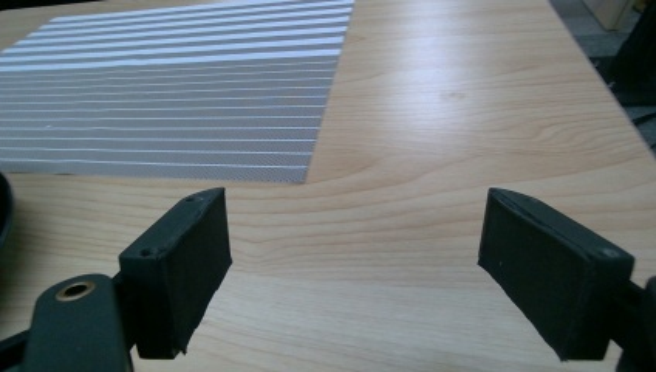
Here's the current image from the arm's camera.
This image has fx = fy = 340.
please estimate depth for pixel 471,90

About 9.4 inches.

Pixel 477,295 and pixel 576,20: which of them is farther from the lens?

I think pixel 576,20.

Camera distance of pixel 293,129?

Roughly 9.4 inches from the viewpoint.

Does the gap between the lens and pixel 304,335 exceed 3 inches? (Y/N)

Y

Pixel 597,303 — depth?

2.4 inches or so.

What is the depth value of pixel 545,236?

Its depth is about 2.8 inches.

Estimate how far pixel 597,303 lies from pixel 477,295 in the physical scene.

It's about 3.5 inches.

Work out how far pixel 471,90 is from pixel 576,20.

approx 79.7 inches

